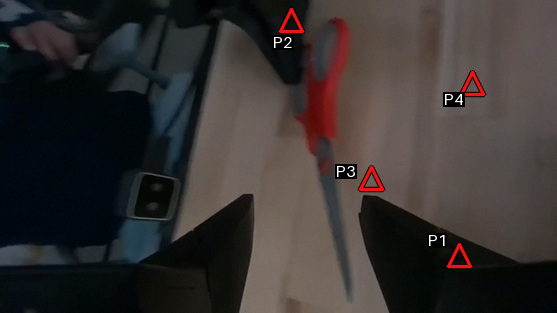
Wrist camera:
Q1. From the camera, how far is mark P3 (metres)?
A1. About 0.204 m

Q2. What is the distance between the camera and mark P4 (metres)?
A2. About 0.184 m

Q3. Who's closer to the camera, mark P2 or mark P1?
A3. Mark P1

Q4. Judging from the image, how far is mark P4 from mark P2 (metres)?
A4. About 0.131 m

